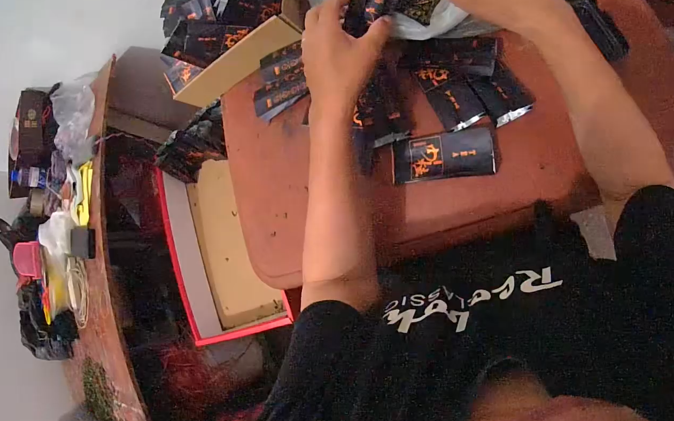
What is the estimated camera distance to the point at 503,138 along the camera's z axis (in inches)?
14.03

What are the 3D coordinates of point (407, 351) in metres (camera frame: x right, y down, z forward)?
(0.071, 0.147, 0.315)

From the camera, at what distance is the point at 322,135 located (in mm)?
329

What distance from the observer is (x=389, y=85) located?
41.6 cm

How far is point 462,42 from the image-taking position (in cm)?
36.6

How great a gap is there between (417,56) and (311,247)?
0.929ft

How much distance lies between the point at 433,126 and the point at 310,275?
234mm

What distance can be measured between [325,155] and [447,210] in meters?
0.174

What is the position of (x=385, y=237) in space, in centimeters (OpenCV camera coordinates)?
(6.6, 3.7, 44.5)

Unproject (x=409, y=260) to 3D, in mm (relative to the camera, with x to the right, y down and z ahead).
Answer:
(96, 67, 428)

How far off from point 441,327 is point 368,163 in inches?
9.19

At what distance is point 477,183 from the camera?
37.6 cm

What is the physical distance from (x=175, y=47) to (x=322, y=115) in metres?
0.338

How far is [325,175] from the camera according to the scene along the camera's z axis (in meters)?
0.338

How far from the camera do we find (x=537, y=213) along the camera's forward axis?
1.110 feet

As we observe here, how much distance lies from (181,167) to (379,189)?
67.6 cm

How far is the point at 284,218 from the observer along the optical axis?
0.520m

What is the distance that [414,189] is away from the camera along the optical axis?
16.32 inches
